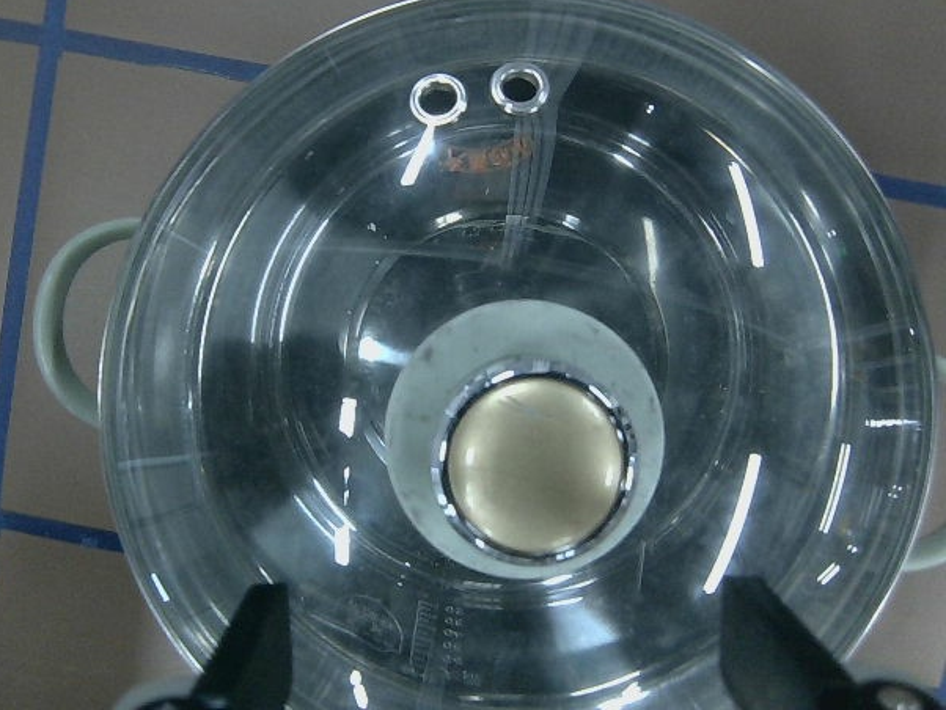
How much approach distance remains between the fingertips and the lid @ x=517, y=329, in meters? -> The gripper's remaining advance to be level with the lid @ x=517, y=329 is 0.022 m.
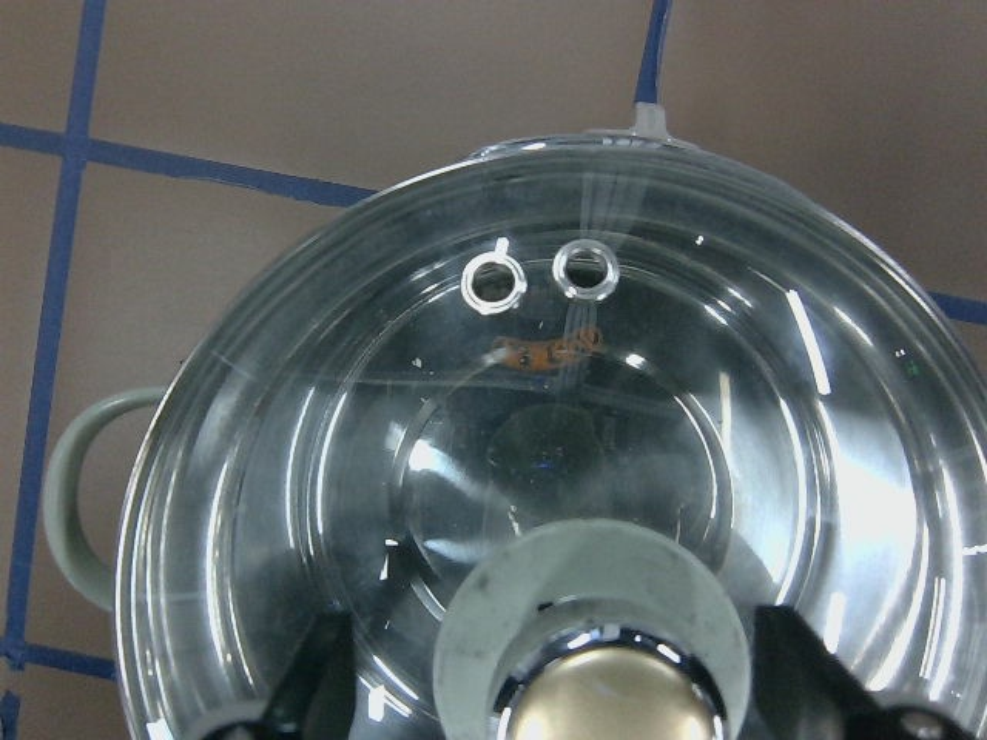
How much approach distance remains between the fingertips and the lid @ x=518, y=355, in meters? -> The gripper's remaining advance to be level with the lid @ x=518, y=355 is 0.075 m.
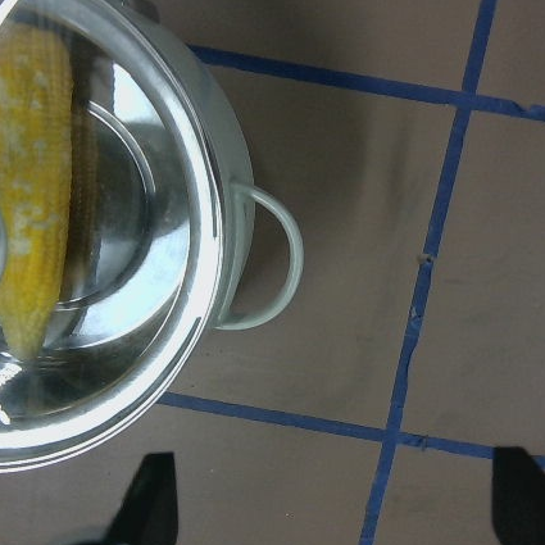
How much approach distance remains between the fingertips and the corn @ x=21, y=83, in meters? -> The gripper's remaining advance to be level with the corn @ x=21, y=83 is 0.151 m.
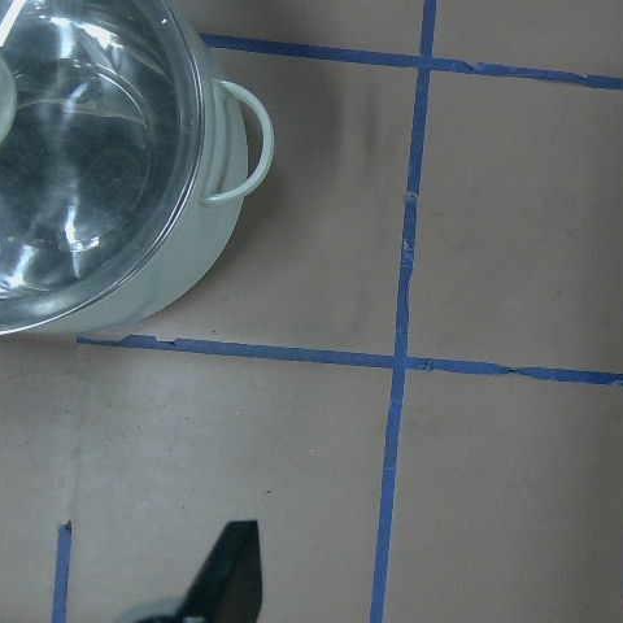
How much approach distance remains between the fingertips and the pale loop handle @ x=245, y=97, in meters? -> The gripper's remaining advance to be level with the pale loop handle @ x=245, y=97 is 0.207 m.
